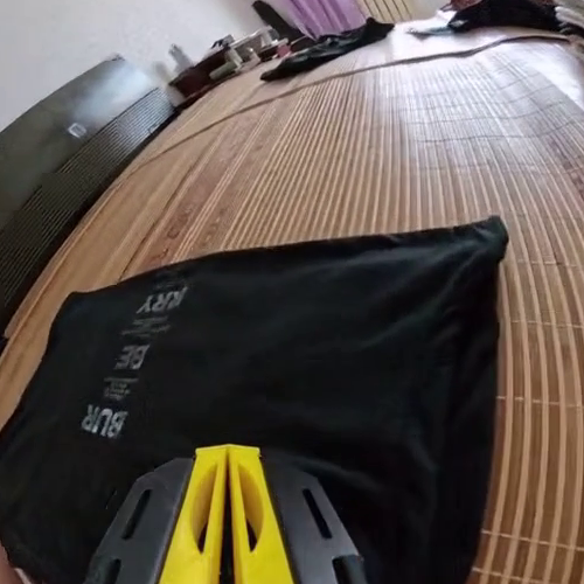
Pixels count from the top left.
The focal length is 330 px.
What depth does the camera see the dark headboard near (8, 234) at?
[A] 29.2 cm [B] 140.1 cm [C] 307.0 cm [D] 64.0 cm
B
depth from camera for pixel (407, 329)
[A] 27.5 cm [B] 58.6 cm
A
Estimate the distance between the camera and pixel (376, 311).
[A] 59.2 cm [B] 30.4 cm
B
Depth estimate for pixel (117, 157), please.
[A] 205.8 cm [B] 375.2 cm
A
Camera-to-black t-shirt near (300, 384) range?
[A] 28.4 cm [B] 235.5 cm [C] 116.3 cm [D] 57.4 cm
A
How far does the black t-shirt near (300, 384) sit from pixel (117, 157)?
[A] 147.6 cm [B] 373.3 cm [C] 234.8 cm
C
